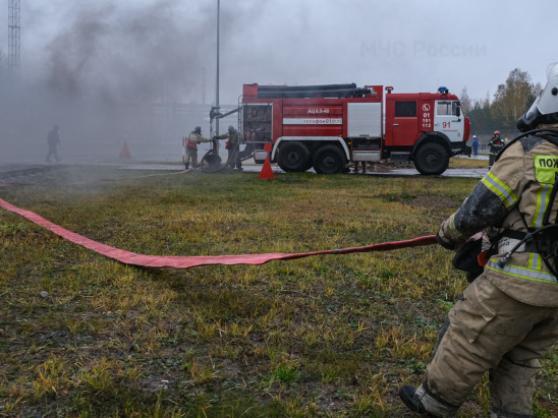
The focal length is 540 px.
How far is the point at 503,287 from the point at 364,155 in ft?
51.9

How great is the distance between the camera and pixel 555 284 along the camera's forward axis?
7.01ft

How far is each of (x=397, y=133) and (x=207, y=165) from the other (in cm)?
676

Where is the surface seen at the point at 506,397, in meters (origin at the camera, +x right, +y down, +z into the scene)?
(1.01, 0.84, 2.33)

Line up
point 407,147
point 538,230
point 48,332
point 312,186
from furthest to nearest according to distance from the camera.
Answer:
1. point 407,147
2. point 312,186
3. point 48,332
4. point 538,230

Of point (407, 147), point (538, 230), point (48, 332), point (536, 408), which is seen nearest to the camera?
point (538, 230)

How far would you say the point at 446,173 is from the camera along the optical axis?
1892cm

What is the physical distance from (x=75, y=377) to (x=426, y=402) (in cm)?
177

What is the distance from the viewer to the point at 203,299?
164 inches

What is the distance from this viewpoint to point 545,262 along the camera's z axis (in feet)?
7.05

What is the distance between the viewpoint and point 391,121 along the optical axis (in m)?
17.4

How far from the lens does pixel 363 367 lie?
3109 mm

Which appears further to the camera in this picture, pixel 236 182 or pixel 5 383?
pixel 236 182

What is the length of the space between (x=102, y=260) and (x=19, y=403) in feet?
9.17

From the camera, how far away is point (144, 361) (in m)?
3.08

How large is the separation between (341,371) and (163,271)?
249 centimetres

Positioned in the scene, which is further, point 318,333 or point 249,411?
point 318,333

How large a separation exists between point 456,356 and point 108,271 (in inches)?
136

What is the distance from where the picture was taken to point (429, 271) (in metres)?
5.16

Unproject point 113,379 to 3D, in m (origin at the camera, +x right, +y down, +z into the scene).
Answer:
(-0.86, 0.89, 2.81)

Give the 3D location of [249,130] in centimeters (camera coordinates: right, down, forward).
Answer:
(-98, -270, 1850)

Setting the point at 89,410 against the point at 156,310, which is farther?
the point at 156,310

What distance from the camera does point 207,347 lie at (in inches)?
130
